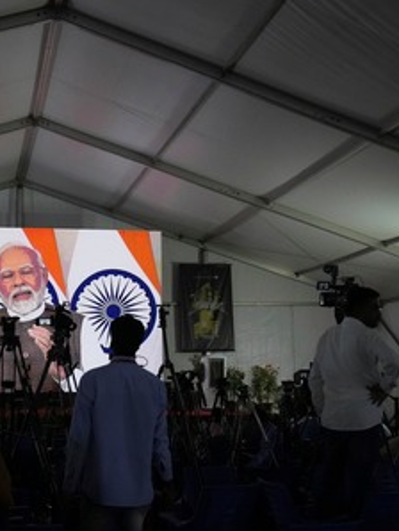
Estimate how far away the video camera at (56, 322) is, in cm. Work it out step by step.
Edge pixels: (34, 323), (77, 323)
Physical size: about 32.1 cm
Apparent size = 77 - 34 = 43 px
Focal length: about 740 px
Distance from the camera = focal length * physical size / apparent size = 740 * 32.1 / 43 = 552.4 cm
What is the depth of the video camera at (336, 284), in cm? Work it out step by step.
Edge pixels: (339, 268), (319, 304)
Physical size: about 30.3 cm
Apparent size = sqrt((339 - 319)^2 + (304 - 268)^2) = 41 px
Distance from the camera = focal length * physical size / apparent size = 740 * 30.3 / 41 = 546.9 cm
